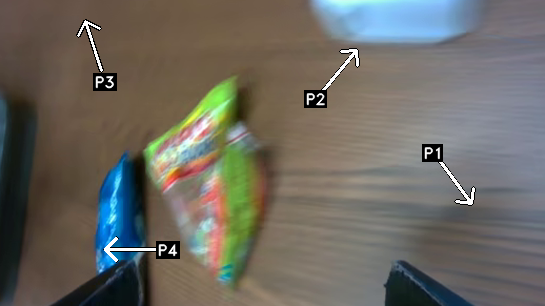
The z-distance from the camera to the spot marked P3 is 0.487 m.
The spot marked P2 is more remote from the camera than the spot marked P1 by 0.048 m.
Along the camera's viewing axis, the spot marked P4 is 0.356 m out.
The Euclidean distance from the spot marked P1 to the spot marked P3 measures 0.531 m.
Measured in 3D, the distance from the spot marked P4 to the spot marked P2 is 0.318 m.
